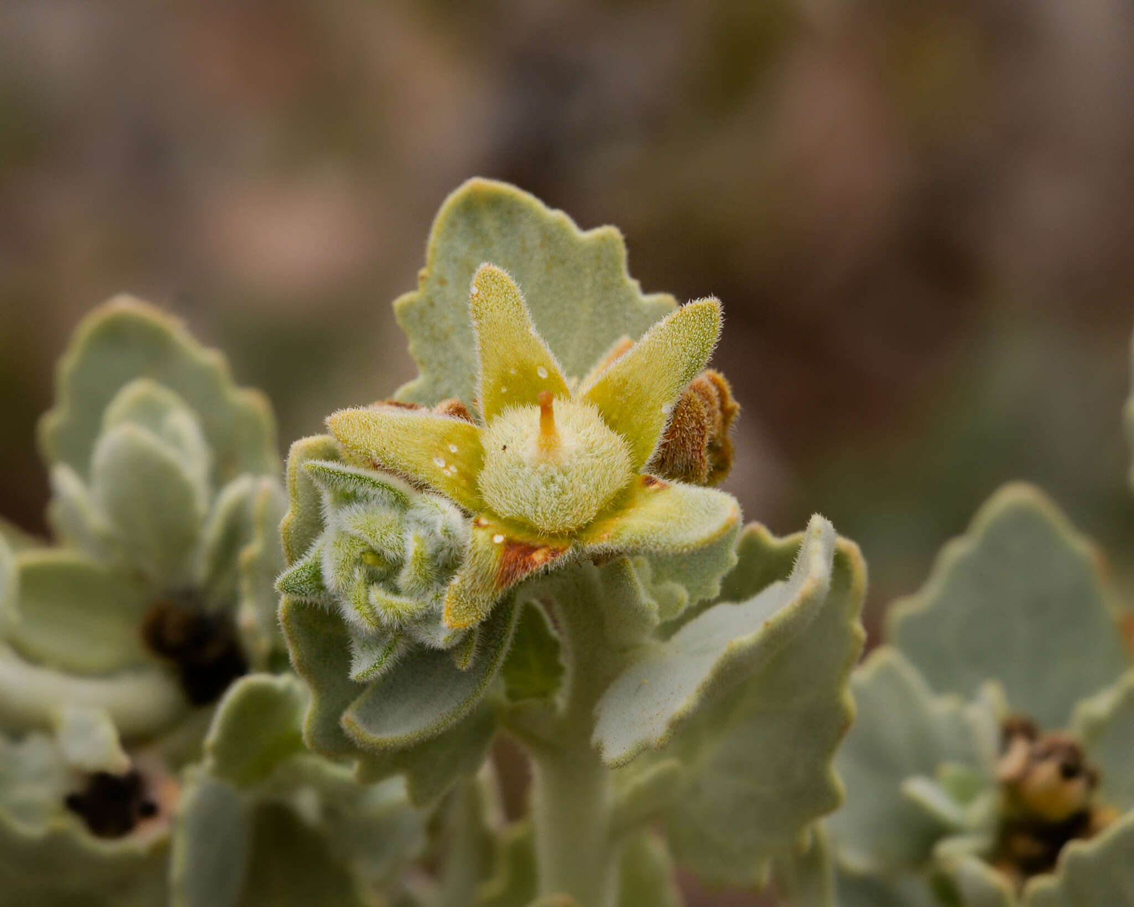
Q: The dried brown seed capsule at [1042, 798] or the flower center, farther from camera? Answer in a sentence.
A: The dried brown seed capsule, it's more distant.
Q: what depth is the flower petal at [654, 375] at
Answer in cm. No need to be exact. Tell me briefly.
A: Close to 11 cm.
